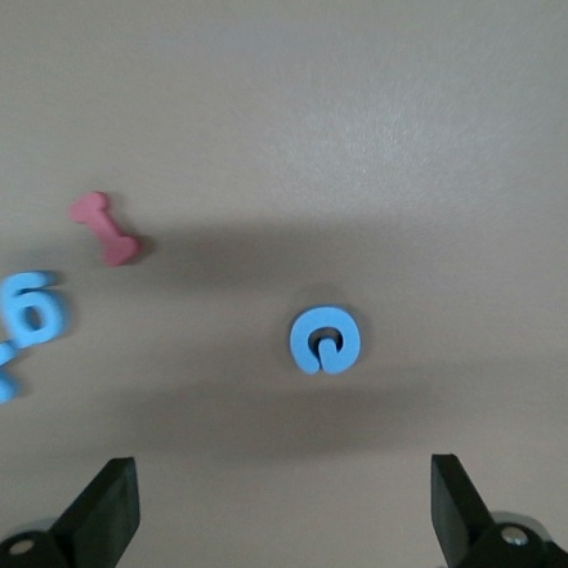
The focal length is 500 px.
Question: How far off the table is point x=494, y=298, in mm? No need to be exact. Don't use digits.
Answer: Zero millimetres.

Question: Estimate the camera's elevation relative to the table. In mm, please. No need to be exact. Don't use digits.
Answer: Two hundred twenty-five millimetres.

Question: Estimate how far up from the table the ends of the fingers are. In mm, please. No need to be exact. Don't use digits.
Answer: Seventy-four millimetres.

